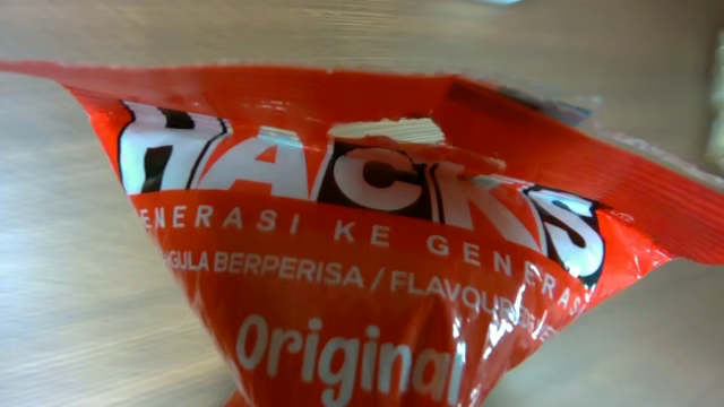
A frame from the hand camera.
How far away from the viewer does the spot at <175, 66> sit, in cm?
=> 19.8 centimeters
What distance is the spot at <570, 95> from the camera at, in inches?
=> 14.1 inches
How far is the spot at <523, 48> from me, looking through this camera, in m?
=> 0.326 meters
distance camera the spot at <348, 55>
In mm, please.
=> 246 millimeters
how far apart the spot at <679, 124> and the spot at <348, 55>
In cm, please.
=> 46.8 centimeters
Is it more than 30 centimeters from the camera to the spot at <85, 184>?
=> no
